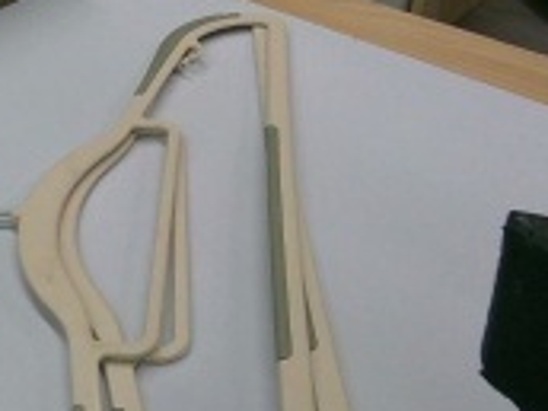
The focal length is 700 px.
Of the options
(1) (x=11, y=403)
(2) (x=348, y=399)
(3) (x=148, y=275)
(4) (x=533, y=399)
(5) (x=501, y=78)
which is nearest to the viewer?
(4) (x=533, y=399)

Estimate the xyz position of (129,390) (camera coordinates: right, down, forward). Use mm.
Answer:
(-54, 69, 255)

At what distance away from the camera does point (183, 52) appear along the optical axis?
0.438 m

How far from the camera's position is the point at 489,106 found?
16.69 inches

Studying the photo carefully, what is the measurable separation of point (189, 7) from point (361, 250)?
250 mm

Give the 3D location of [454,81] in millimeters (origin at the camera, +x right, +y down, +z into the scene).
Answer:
(102, -74, 441)

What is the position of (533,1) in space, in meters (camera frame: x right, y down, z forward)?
(0.638, -0.519, 1.934)

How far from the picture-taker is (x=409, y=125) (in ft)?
1.326

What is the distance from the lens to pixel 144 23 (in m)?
0.473

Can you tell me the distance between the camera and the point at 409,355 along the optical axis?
287 mm

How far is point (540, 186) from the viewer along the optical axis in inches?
14.71

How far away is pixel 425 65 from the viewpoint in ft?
1.492

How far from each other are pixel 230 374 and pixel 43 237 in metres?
0.110

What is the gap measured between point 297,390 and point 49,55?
28.1cm

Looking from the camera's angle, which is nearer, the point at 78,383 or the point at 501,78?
the point at 78,383

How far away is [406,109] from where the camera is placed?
1.360ft

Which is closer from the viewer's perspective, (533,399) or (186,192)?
(533,399)

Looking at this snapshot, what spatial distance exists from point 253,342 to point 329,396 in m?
0.036

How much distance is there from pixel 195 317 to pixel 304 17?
31.6cm

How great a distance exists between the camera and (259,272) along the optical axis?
311mm

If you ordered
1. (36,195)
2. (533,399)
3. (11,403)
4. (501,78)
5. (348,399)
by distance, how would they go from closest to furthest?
(533,399) → (11,403) → (348,399) → (36,195) → (501,78)

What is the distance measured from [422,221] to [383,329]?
0.070 meters

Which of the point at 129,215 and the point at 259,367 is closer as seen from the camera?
the point at 259,367
